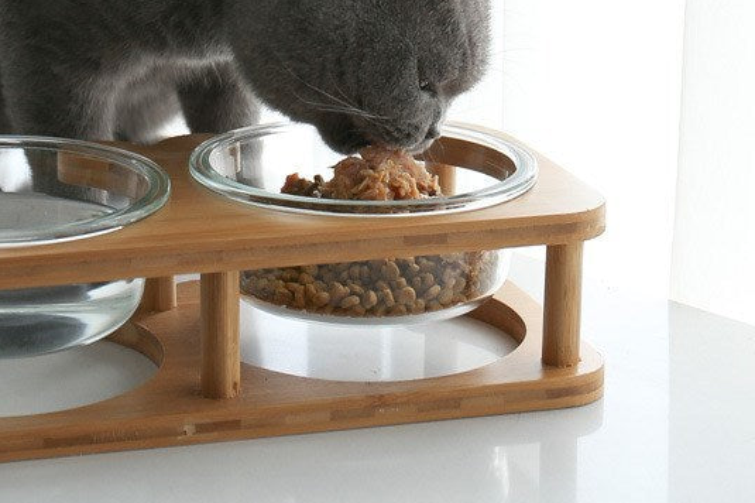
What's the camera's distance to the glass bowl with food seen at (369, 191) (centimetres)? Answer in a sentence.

It's 87.8 cm away.

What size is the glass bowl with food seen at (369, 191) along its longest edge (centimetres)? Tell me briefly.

around 12.4 cm

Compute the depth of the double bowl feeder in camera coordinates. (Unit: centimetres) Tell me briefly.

Approximately 88.1 cm.

